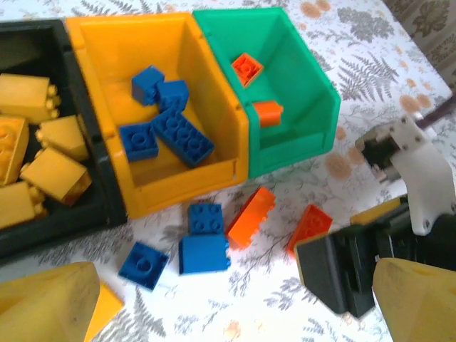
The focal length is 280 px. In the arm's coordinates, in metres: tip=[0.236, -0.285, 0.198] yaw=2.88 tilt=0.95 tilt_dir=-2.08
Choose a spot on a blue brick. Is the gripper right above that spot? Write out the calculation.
Blue brick: pixel (144, 263)
Spot straight below the gripper: (172, 294)
Gap right in the image ≈ -0.027 m
Gap up in the image ≈ 0.023 m
Image right, in the arm's axes = (cos(yaw), sin(yaw)) = (cos(2.88), sin(2.88)) = (-0.966, 0.259)
Image up, in the arm's axes = (-sin(yaw), cos(yaw)) = (-0.259, -0.966)
Move = gap right * image right + gap up * image up = -0.027 * (-0.966, 0.259) + 0.023 * (-0.259, -0.966) = (0.020, -0.029) m
New position = tip + move = (0.236, -0.285) + (0.020, -0.029) = (0.256, -0.314) m
Distance to move = sqrt(0.020^2 + (-0.029)^2) = 0.035 m
Lined up (within 0.02 m)? 0.035 >= 0.02, so no
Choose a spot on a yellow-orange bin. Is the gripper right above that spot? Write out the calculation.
Yellow-orange bin: pixel (115, 48)
Spot straight below the gripper: (172, 294)
Gap right in the image ≈ -0.081 m
Gap up in the image ≈ 0.222 m
Image right, in the arm's axes = (cos(yaw), sin(yaw)) = (cos(2.88), sin(2.88)) = (-0.966, 0.259)
Image up, in the arm's axes = (-sin(yaw), cos(yaw)) = (-0.259, -0.966)
Move = gap right * image right + gap up * image up = -0.081 * (-0.966, 0.259) + 0.222 * (-0.259, -0.966) = (0.021, -0.235) m
New position = tip + move = (0.236, -0.285) + (0.021, -0.235) = (0.257, -0.520) m
Distance to move = sqrt(0.021^2 + (-0.235)^2) = 0.236 m
Lined up (within 0.02 m)? 0.236 >= 0.02, so no
